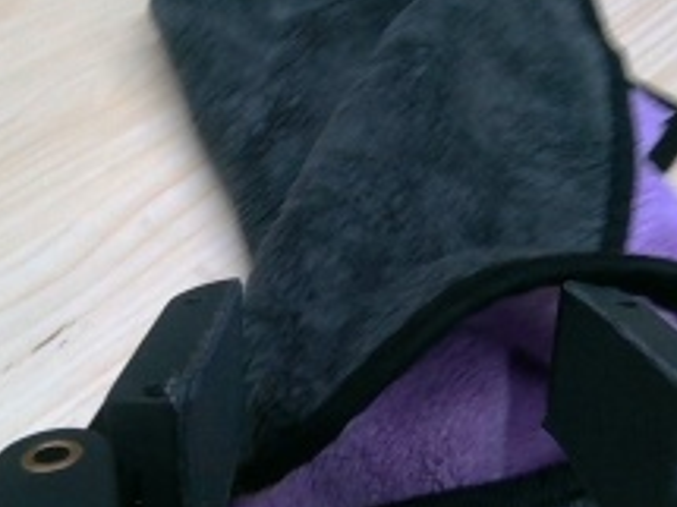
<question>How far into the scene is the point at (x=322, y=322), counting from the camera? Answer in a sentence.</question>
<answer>From the lens, the point at (x=322, y=322) is about 169 millimeters away.</answer>
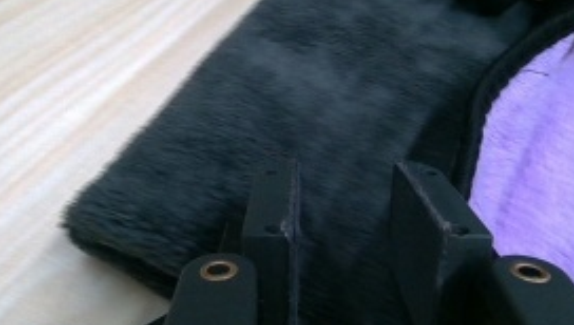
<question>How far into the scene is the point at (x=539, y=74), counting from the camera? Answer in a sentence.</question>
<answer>From the lens, the point at (x=539, y=74) is about 199 millimeters away.</answer>
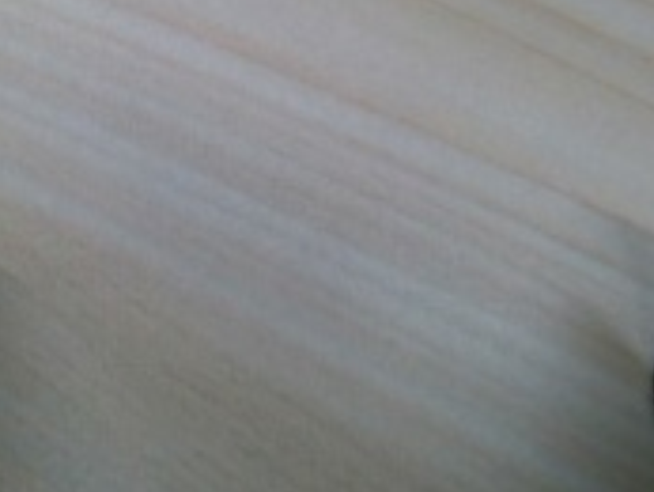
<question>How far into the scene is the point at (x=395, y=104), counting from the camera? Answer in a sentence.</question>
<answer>From the lens, the point at (x=395, y=104) is about 117 millimeters away.</answer>
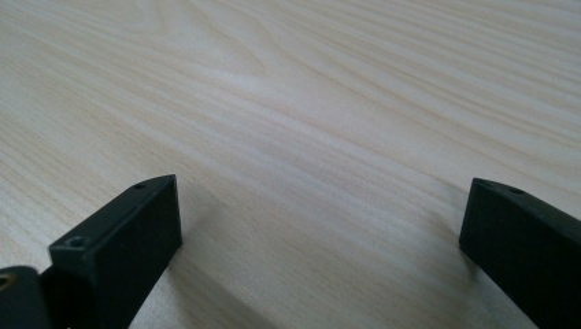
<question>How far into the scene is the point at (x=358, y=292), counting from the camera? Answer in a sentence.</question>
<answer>From the lens, the point at (x=358, y=292) is about 89 millimeters away.</answer>
